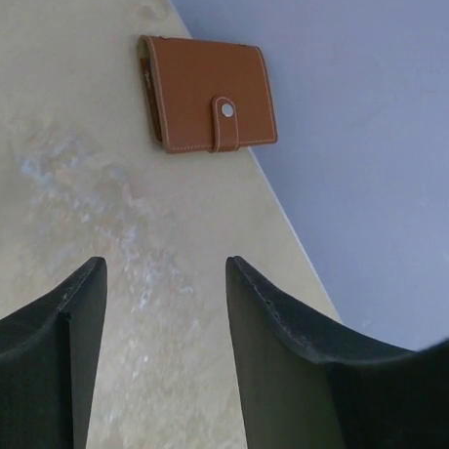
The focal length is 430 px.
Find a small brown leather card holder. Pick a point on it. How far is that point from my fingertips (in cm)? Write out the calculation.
Where the fingertips would meet: at (165, 265), depth ≈ 15.0 cm
Small brown leather card holder: at (203, 77), depth ≈ 29.6 cm
Forward = object depth - fingertip depth = 29.6 - 15.0 = 14.6 cm
Right of the fingertips ≈ 2.5 cm
Down from the fingertips ≈ -11.6 cm
Straight-line distance = sqrt(forward^2 + right^2 + down^2) = sqrt(14.6^2 + 2.5^2 + (-11.6)^2) = 18.8 cm
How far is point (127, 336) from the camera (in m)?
0.27
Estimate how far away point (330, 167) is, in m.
0.31
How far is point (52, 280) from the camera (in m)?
0.24
